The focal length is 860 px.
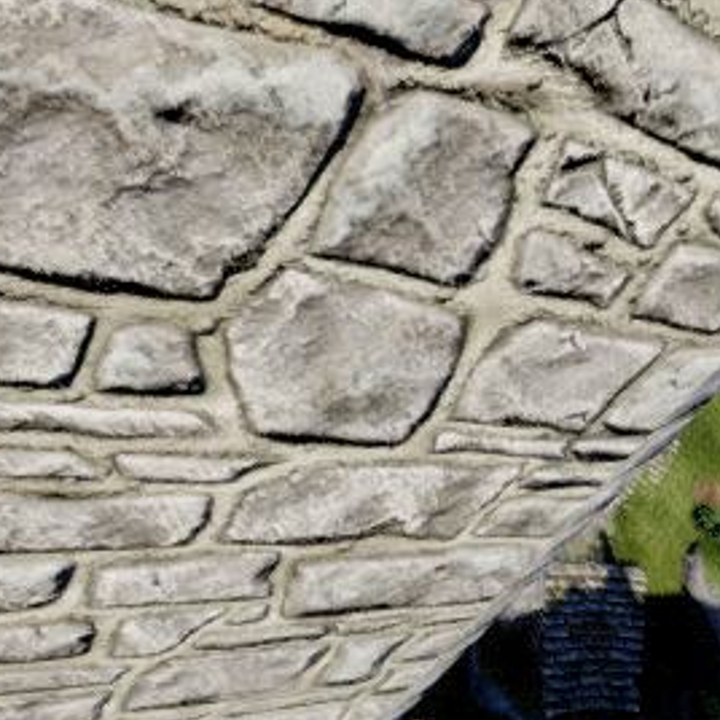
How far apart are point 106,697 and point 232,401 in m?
1.51

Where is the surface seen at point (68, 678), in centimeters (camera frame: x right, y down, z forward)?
(-88, 101, 285)

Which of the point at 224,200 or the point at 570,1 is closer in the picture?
the point at 570,1

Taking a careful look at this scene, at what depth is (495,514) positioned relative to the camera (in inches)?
111

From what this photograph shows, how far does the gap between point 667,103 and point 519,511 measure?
154 cm

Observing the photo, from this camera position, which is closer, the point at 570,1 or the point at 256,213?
the point at 570,1

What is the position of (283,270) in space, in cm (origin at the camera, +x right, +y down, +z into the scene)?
(-14, -18, 181)

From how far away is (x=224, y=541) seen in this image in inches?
98.4

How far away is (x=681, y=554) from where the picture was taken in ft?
85.8

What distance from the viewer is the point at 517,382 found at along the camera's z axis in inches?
90.2

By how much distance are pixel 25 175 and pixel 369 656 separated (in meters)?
2.44

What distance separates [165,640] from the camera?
2839 mm

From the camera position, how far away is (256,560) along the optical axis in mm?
2620

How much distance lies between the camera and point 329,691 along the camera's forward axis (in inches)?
140

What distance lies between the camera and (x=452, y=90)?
158 cm

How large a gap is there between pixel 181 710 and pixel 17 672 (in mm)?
734

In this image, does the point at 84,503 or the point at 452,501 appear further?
the point at 452,501

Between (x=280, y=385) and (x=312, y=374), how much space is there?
77 mm

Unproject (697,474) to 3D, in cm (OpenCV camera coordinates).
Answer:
(1134, 385, 2703)

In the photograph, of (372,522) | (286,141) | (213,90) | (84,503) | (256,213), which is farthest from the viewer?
(372,522)

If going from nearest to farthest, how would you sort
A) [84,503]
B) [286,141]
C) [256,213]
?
[286,141], [256,213], [84,503]

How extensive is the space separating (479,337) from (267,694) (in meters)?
1.97

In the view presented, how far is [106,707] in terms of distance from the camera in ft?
10.1
